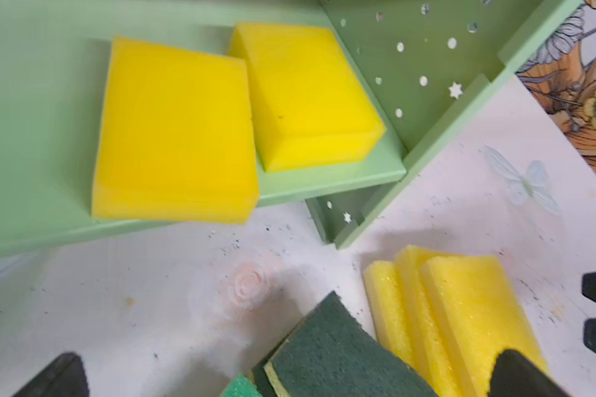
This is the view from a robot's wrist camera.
From the wrist camera's view, which side of the plain yellow sponge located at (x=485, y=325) faces away from the gripper: right or left?

right

If this photo were printed on thin paper and viewed from the front, which side would the plain yellow sponge be on, right or left?

right

